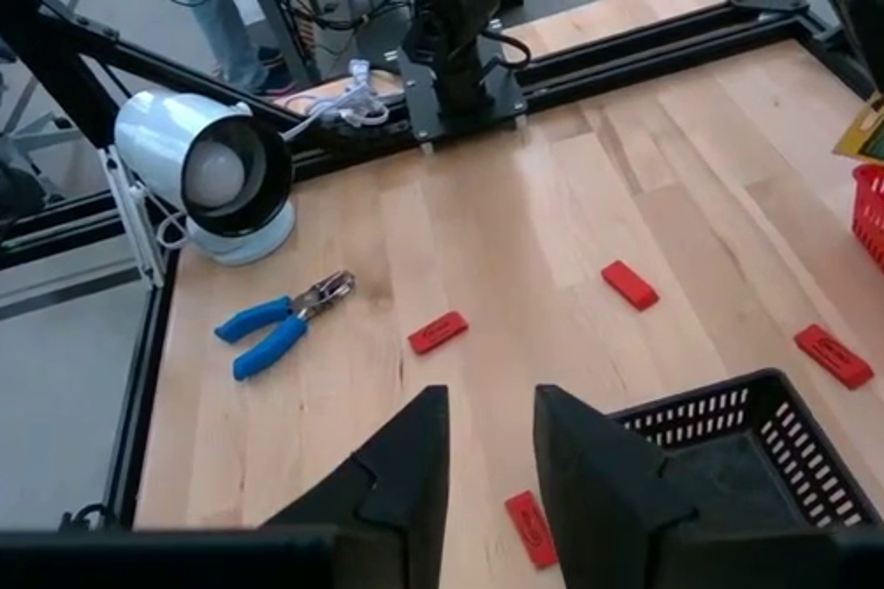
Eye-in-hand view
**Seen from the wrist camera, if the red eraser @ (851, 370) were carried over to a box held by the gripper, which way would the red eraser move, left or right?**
Left.

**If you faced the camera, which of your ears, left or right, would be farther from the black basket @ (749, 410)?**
Right.

